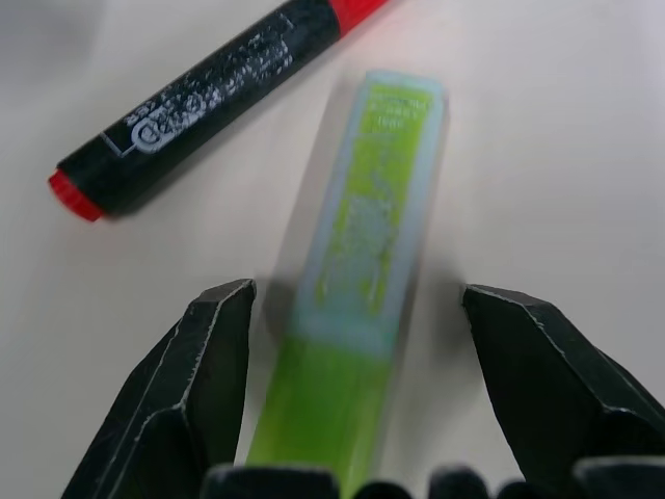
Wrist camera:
### What's the length of the vector from the spot at pixel (309,422) to the light-green highlighter at (364,270) in metres? Just the number.
0.037

### Let me know the depth of the spot at pixel (372,251). Give it in metres. Just the number.
0.103

### Would you say the light-green highlighter at (364,270) sits under 0.2 meters away from the camera?
yes

### Tell me the distance between the camera and the spot at pixel (398,166). Give it in metres. Just the number.
0.110

